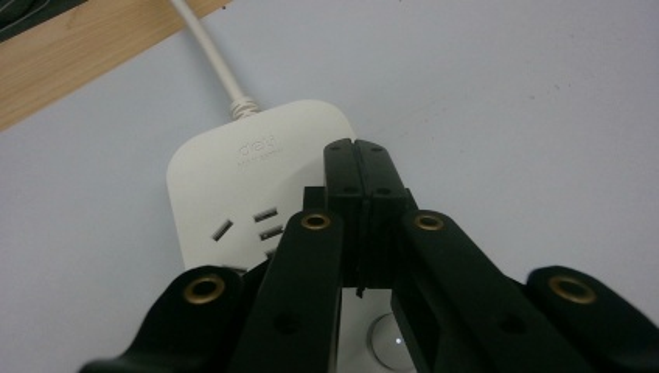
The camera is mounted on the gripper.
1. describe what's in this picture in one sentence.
a black robot gripper with closed fingers is over a white power strip with a white cord, lying on a pale surface with a wooden strip in the top left corner.
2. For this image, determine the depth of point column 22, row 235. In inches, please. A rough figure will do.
Point column 22, row 235 sits about 6 inches away.
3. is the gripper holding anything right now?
no, its fingers are closed together with nothing visible between them.
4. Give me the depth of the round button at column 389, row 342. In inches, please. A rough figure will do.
4 inches from the camera.
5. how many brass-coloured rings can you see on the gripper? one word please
four
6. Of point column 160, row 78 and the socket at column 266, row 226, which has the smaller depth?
The nearer one is the socket at column 266, row 226.
